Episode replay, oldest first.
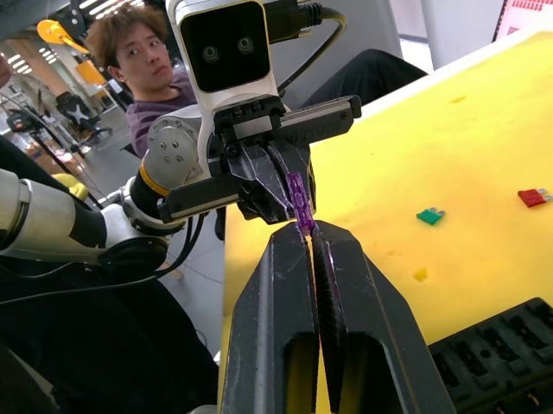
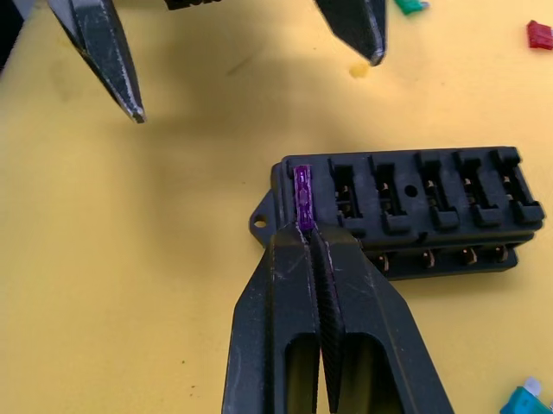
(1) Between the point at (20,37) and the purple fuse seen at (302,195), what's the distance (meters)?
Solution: 0.178m.
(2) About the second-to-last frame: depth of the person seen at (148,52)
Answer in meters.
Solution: 0.873m.
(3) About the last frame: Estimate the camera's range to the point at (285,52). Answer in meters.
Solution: 0.183m.
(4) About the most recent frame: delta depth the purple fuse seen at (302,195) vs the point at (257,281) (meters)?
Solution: 0.048m.
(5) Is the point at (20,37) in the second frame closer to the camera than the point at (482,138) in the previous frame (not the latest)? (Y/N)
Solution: Y.
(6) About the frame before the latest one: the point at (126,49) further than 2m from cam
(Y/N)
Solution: N.
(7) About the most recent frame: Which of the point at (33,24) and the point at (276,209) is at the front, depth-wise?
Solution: The point at (276,209).
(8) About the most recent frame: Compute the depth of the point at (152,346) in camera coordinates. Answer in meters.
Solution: 0.120m.
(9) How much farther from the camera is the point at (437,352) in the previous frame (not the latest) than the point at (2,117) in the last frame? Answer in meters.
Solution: 0.035m.
